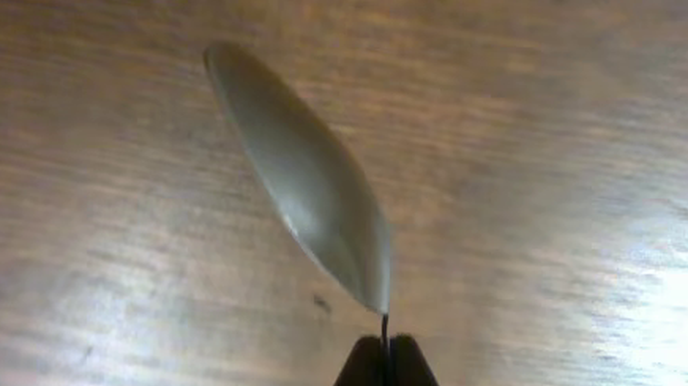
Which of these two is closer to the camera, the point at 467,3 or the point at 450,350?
the point at 467,3

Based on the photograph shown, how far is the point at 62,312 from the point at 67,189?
0.111 feet

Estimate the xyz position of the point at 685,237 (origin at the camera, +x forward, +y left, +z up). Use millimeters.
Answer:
(101, -72, -9)

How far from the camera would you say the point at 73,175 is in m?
0.111

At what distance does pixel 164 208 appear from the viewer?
11.2cm

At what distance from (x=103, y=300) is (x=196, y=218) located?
0.111ft

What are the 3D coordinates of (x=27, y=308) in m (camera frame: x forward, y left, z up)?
(0.129, 0.075, -0.027)

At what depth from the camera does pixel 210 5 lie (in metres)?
0.093

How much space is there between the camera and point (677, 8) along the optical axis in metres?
0.083

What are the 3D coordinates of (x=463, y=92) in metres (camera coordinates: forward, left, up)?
(0.094, -0.022, 0.019)

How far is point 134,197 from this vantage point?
11.2 centimetres

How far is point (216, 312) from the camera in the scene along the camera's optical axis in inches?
4.84

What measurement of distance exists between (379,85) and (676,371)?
9.9 centimetres

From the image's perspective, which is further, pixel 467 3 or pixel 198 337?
pixel 198 337

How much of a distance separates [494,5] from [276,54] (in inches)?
1.58

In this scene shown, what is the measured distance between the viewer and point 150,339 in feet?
0.423

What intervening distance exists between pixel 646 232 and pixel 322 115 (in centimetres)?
7.1

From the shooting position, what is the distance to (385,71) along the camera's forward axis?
0.094 metres

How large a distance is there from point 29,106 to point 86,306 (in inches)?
1.91

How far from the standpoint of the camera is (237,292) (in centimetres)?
12.0

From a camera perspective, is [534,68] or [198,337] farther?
[198,337]
